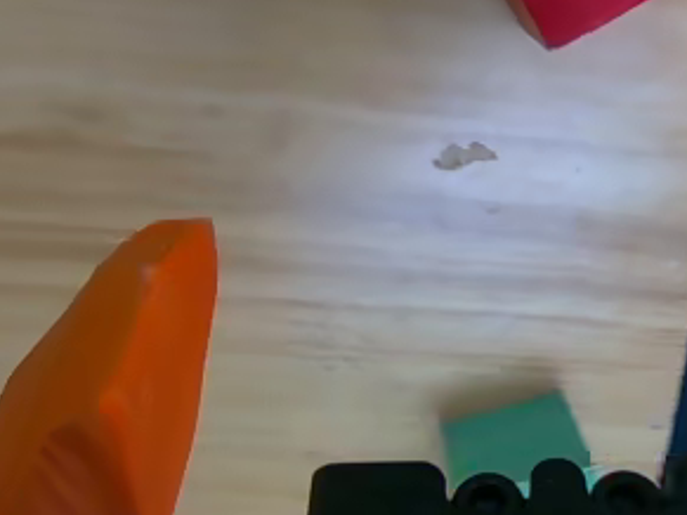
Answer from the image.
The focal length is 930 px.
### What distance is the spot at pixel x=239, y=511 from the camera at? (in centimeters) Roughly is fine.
31

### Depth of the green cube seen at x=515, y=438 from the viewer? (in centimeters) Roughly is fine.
28

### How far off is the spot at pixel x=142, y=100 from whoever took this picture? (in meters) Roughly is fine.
0.26

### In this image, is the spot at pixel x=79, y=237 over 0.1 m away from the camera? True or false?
True

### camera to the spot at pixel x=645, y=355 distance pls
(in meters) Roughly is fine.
0.29

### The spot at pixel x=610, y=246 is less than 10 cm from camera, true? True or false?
False

